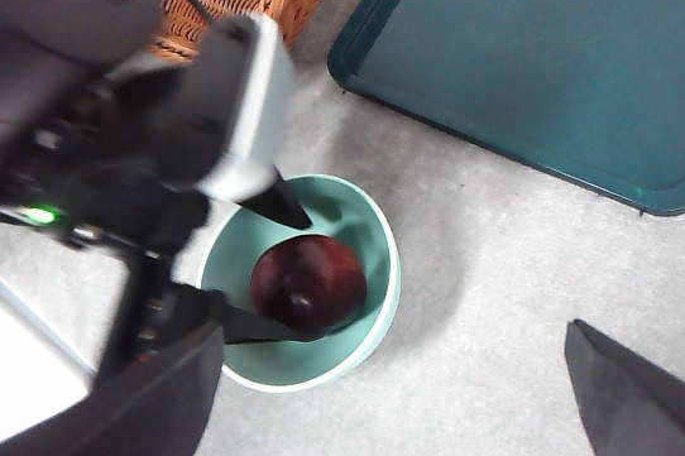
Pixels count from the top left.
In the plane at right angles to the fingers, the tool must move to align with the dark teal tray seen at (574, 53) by 0.113 m to the right and 0.030 m up.
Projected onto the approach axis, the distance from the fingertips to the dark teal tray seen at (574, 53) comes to 0.264 m.
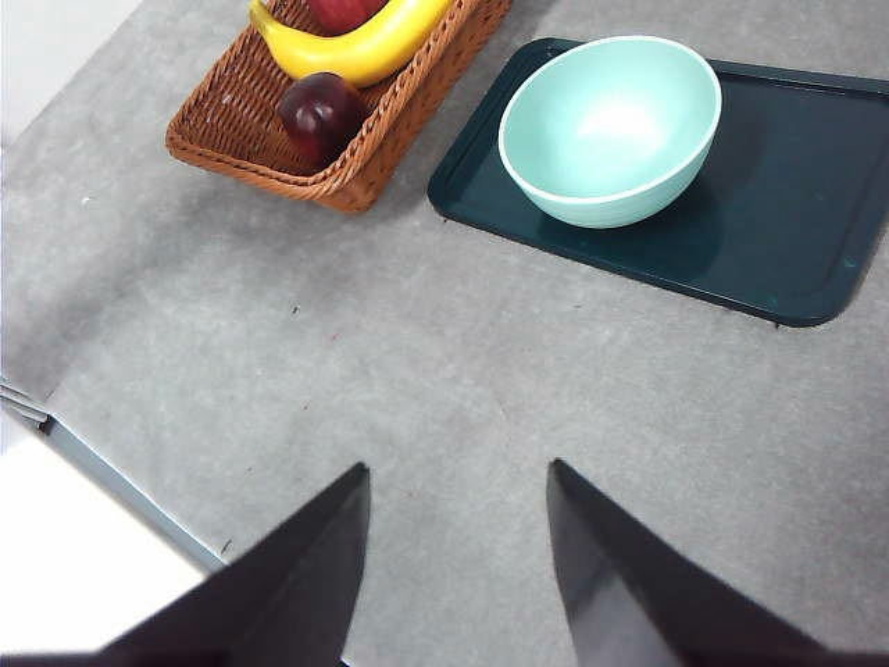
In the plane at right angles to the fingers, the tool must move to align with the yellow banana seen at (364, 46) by 0.068 m to the left and 0.101 m up.
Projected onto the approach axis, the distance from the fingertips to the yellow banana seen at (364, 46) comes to 0.410 m.
